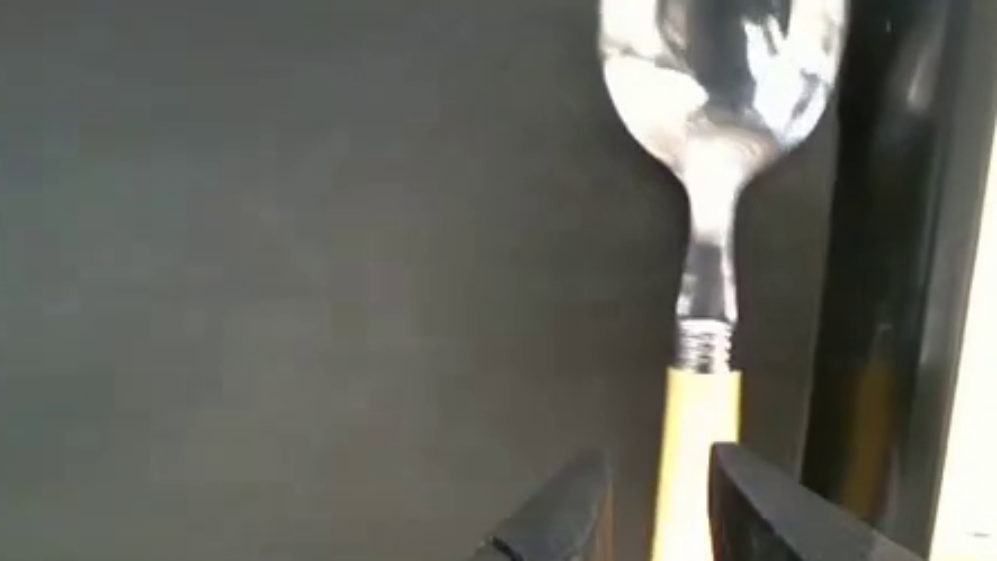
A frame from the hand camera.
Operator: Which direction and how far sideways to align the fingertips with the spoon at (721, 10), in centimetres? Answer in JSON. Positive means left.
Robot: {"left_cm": -1.1}
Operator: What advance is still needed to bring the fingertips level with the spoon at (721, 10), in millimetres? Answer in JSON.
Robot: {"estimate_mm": 48}
